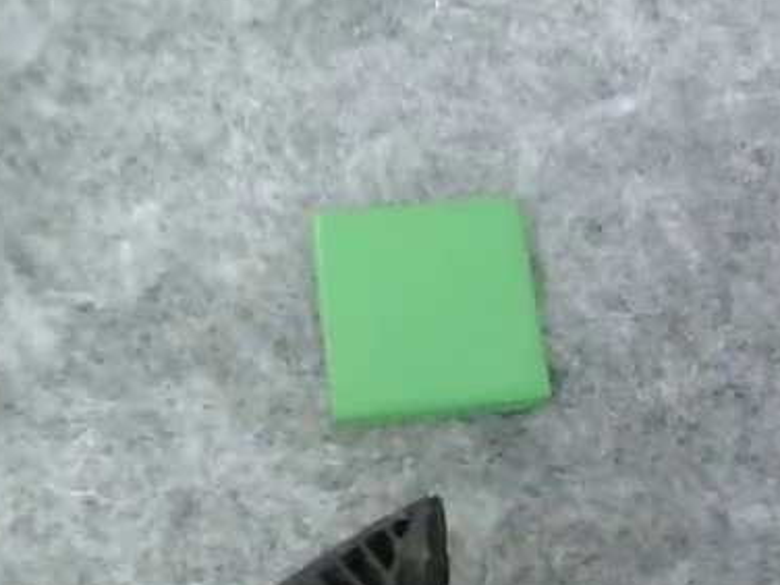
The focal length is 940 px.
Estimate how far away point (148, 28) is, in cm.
16.9
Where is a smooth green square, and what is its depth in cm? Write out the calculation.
Pixel: (430, 310)
Edges: (321, 318), (538, 299)
Size in the image = sqrt((538 - 321)^2 + (318 - 299)^2) = 218 px
Physical size ≈ 3.6 cm
Depth = focal length * physical size / size in the image = 940 * 3.6 / 218 = 15.5 cm
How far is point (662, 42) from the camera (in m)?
0.187
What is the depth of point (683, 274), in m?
0.175
